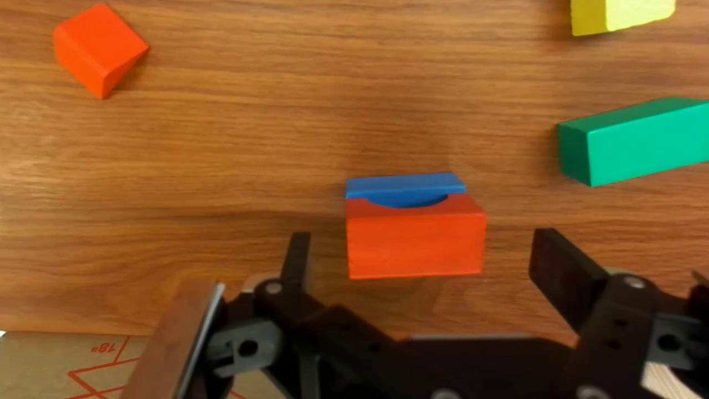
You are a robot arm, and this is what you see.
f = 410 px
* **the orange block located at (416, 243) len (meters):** 0.060
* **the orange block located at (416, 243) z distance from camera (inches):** 7.1
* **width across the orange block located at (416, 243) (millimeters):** 31
